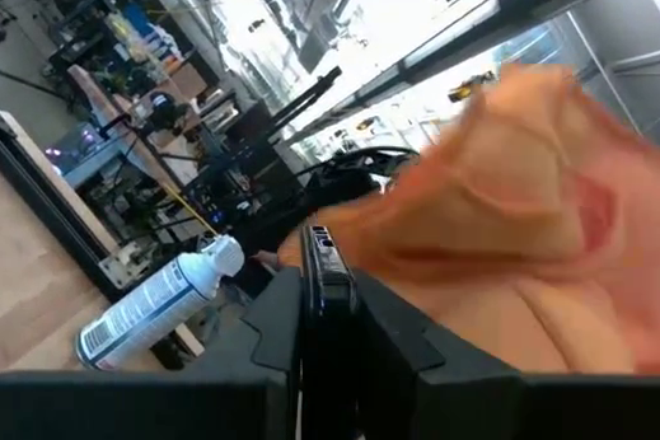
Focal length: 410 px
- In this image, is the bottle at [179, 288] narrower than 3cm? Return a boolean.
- False
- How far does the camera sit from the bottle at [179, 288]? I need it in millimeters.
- About 470mm from the camera.
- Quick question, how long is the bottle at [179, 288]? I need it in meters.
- close to 0.220m
